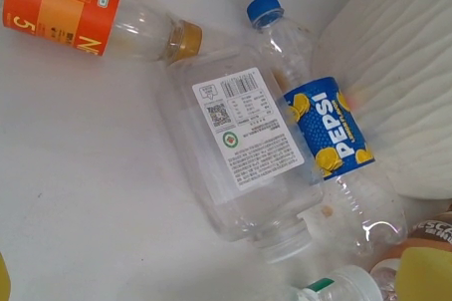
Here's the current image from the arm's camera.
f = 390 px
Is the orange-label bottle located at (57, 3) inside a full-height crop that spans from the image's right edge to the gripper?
no
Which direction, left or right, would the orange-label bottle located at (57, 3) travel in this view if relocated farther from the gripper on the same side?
left
